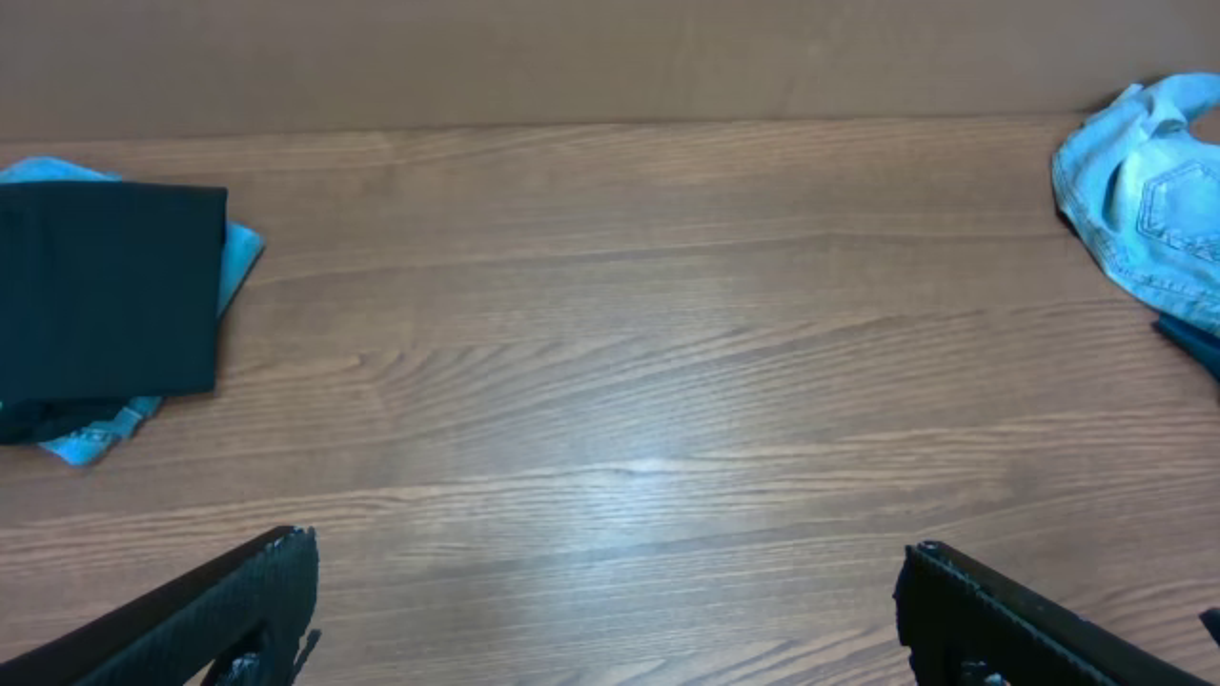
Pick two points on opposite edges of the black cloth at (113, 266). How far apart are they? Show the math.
Real size ~ 19.0 cm
Edges: (113, 183), (113, 414)
Size in pixels = 414 - 183 = 231 px
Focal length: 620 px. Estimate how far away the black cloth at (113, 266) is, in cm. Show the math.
Distance from the camera = focal length * real size / size in pixels = 620 * 19.0 / 231 = 51.0 cm
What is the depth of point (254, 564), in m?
0.08
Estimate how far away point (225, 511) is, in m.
0.51
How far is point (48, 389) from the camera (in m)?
0.46
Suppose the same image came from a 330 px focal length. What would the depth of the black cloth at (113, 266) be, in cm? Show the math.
Distance from the camera = focal length * real size / size in pixels = 330 * 19.0 / 231 = 27.1 cm
